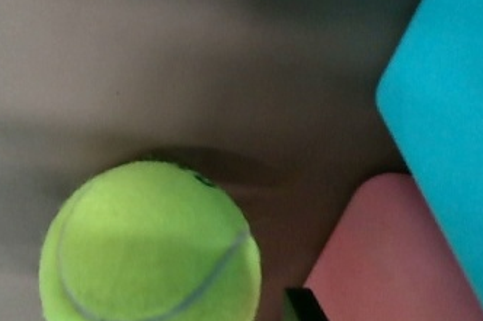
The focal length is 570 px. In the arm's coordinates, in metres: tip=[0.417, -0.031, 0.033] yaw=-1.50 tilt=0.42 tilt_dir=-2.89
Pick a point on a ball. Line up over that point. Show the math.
Ball: pixel (149, 275)
Going straight down, the gripper lands at: (122, 298)
Offset right in the image ≈ 0.007 m
Offset up in the image ≈ 0.020 m
Image right, in the arm's axes = (cos(yaw), sin(yaw)) = (cos(-1.50), sin(-1.50)) = (0.071, -0.997)
Image up, in the arm's axes = (-sin(yaw), cos(yaw)) = (0.997, 0.071)
Move = offset right × image right + offset up × image up = 0.007 × (0.071, -0.997) + 0.020 × (0.997, 0.071) = (0.020, -0.006) m
New position = tip + move = (0.417, -0.031) + (0.020, -0.006) = (0.437, -0.037) m
Length of the move = √(0.020² + (-0.006)²) = 0.021 m
Lined up before the move (within 0.02 m)? 0.021 ≥ 0.02, so no
